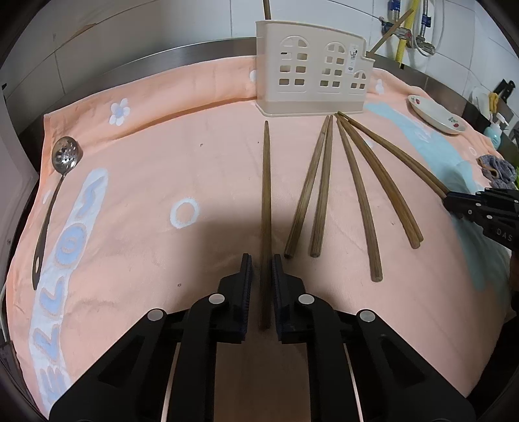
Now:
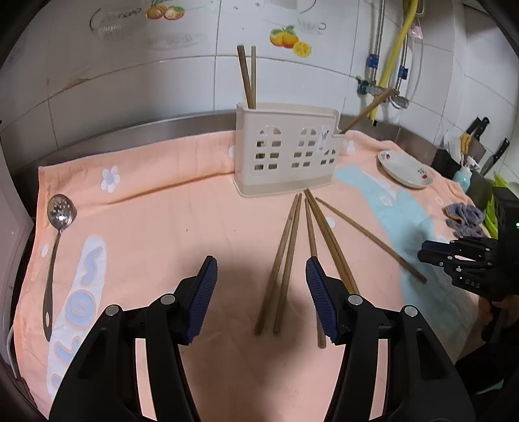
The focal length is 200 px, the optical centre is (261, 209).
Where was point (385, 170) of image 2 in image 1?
[417, 112]
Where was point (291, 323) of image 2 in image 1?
[334, 243]
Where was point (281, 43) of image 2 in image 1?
out of view
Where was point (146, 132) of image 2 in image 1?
[159, 60]
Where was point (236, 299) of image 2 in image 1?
[260, 210]
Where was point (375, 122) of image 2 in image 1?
[403, 65]
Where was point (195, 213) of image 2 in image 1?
[212, 130]
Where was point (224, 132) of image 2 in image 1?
[245, 56]
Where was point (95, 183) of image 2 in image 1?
[103, 119]
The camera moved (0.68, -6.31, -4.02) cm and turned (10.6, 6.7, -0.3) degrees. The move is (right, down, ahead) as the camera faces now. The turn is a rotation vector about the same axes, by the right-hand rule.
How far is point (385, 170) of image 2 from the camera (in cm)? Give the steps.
Same point in image 1: (417, 112)
Lens distortion: too large to triangulate
Estimated depth ≈ 44.9 cm
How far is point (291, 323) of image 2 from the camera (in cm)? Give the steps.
Same point in image 1: (334, 243)
Lens distortion: too large to triangulate
Estimated depth ≈ 17.5 cm
